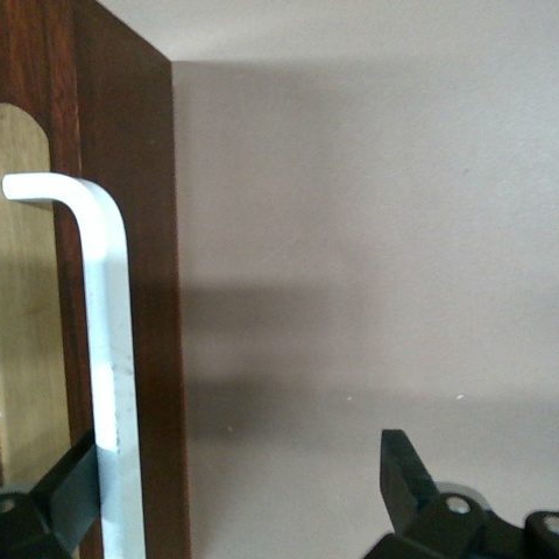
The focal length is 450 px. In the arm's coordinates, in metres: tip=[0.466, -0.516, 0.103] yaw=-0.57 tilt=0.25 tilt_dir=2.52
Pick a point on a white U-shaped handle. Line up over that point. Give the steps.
White U-shaped handle: pixel (94, 210)
Going straight down, the gripper lands at: (305, 372)
Error right in the image ≈ -0.031 m
Error up in the image ≈ 0.087 m
Image right, in the arm's axes = (cos(yaw), sin(yaw)) = (cos(-0.57), sin(-0.57)) = (0.842, -0.540)
Image up, in the arm's axes = (-sin(yaw), cos(yaw)) = (0.540, 0.842)
Move = error right × image right + error up × image up = -0.031 × (0.842, -0.540) + 0.087 × (0.540, 0.842) = (0.021, 0.090) m
New position = tip + move = (0.466, -0.516) + (0.021, 0.090) = (0.487, -0.426) m
Distance to move = √(0.021² + 0.090²) = 0.092 m
Lined up to begin with (within 0.02 m)? 0.092 ≥ 0.02, so no
